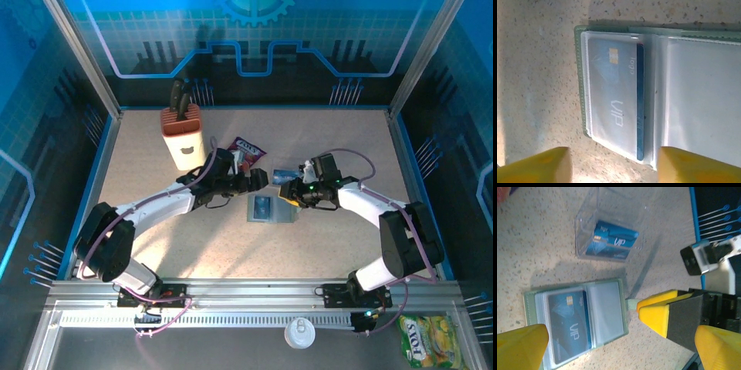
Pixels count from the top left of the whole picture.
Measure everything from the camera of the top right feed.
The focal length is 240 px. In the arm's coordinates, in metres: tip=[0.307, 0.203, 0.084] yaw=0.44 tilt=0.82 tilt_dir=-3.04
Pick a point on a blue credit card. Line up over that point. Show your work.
Blue credit card: pixel (613, 94)
Where the gripper would land: (698, 110)
Error right in the image ≈ -0.065 m
Error up in the image ≈ -0.004 m
Image right, in the arm's axes = (cos(yaw), sin(yaw)) = (cos(0.44), sin(0.44)) = (0.905, 0.426)
Image up, in the arm's axes = (-sin(yaw), cos(yaw)) = (-0.426, 0.905)
Move = error right * image right + error up * image up = -0.065 * (0.905, 0.426) + (-0.004) * (-0.426, 0.905) = (-0.057, -0.031) m
Target = tip + move = (0.307, 0.203) + (-0.057, -0.031) = (0.250, 0.172) m
Length of the move = sqrt((-0.057)^2 + (-0.031)^2) = 0.065 m
Lined up already (within 0.02 m)? 0.065 >= 0.02, so no
